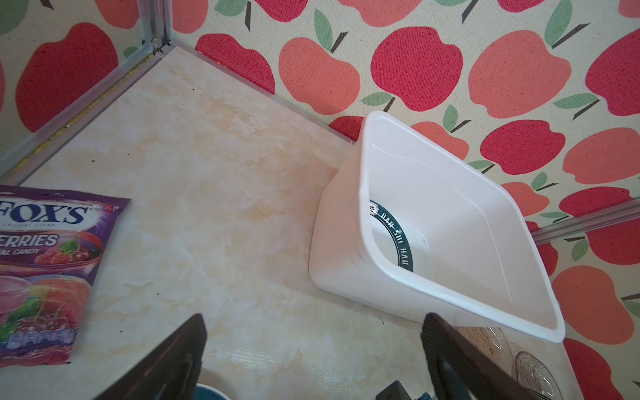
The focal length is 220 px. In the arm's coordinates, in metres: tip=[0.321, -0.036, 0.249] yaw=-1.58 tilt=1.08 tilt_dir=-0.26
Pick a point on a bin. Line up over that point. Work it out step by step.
Bin: at (363, 194)
Going straight down, the gripper lands at: (231, 340)
Error right in the picture: about 0.087 m
Error up in the picture: about 0.119 m
Picture right, in the arm's axes = (cos(yaw), sin(yaw)) = (cos(-1.58), sin(-1.58)) = (-0.009, -1.000)
Picture up, in the arm's axes = (-sin(yaw), cos(yaw)) = (1.000, -0.009)
Move = error right * picture right + error up * picture up = 0.087 * (-0.009, -1.000) + 0.119 * (1.000, -0.009) = (0.118, -0.088) m
Target = tip + move = (0.321, -0.036) + (0.118, -0.088) = (0.439, -0.124) m
Distance to move = sqrt(0.118^2 + (-0.088)^2) = 0.147 m
Already lined up (within 0.02 m)? 0.147 >= 0.02, so no
